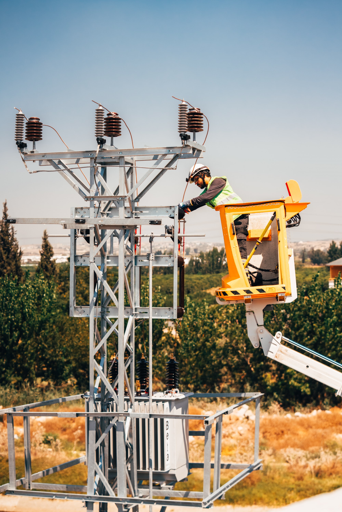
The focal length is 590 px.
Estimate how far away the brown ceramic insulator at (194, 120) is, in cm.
1000.8
